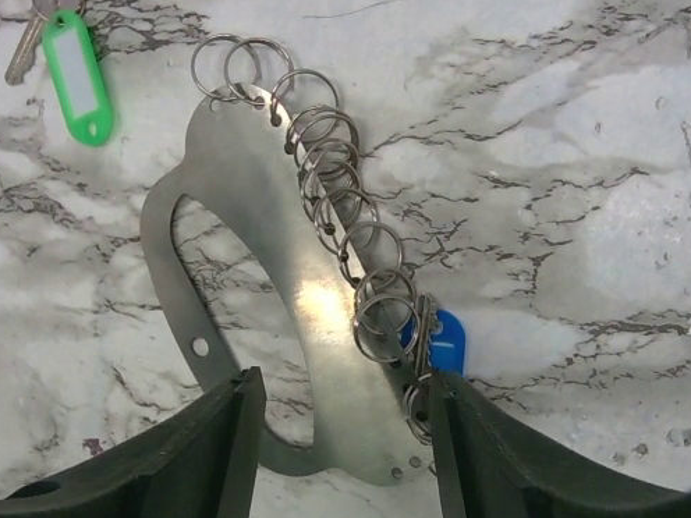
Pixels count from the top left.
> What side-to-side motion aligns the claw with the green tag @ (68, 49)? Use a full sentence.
The left/right gap between the gripper fingers and the green tag @ (68, 49) measures 10.3 cm left.
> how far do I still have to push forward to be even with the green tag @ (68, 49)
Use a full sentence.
In the gripper's forward direction, the gap from the tips to the green tag @ (68, 49) measures 12.4 cm.
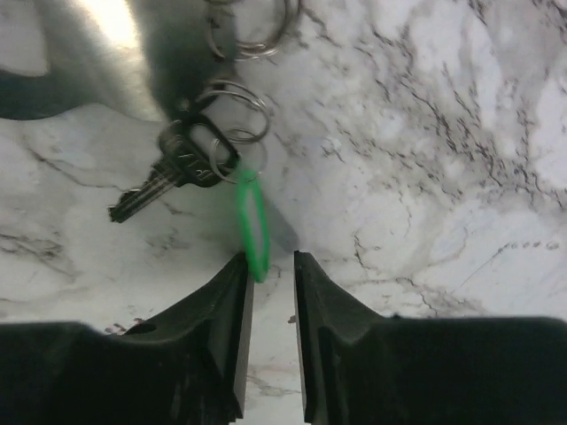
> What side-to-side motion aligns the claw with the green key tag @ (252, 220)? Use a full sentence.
The left/right gap between the gripper fingers and the green key tag @ (252, 220) measures 0.7 cm left.
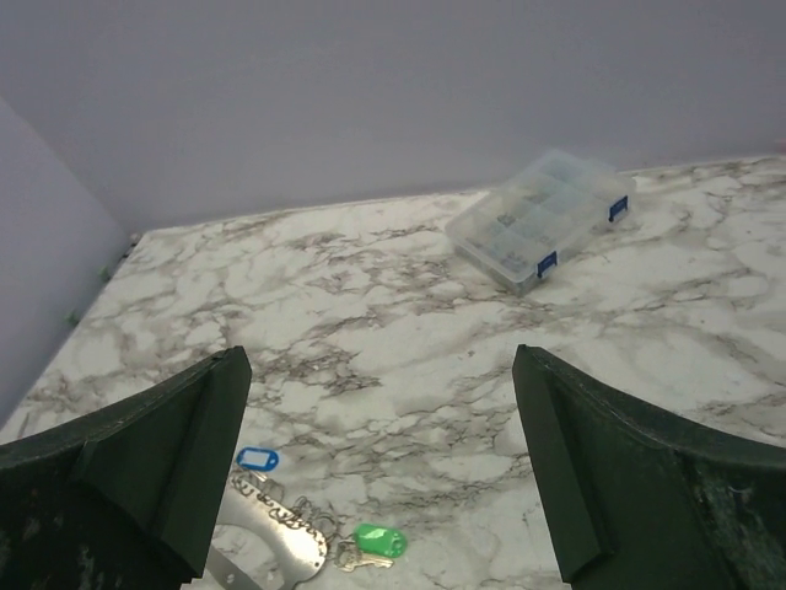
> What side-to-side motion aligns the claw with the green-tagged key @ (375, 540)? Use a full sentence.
The left/right gap between the gripper fingers and the green-tagged key @ (375, 540) measures 1.3 cm left.
